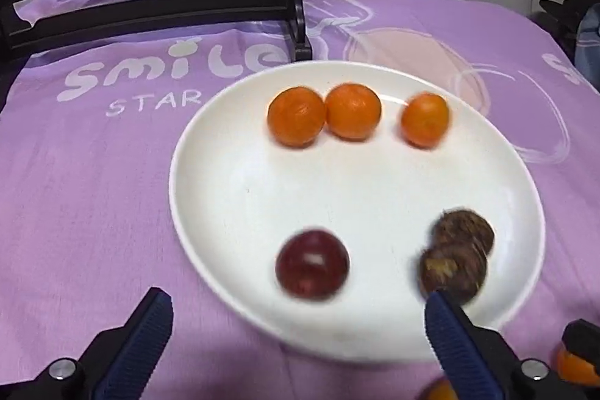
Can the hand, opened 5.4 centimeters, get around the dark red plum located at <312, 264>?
yes
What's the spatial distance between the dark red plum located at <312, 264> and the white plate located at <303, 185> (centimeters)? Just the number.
8.8
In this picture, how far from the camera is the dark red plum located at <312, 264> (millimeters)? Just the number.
183
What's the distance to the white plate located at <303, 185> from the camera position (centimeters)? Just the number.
26.1
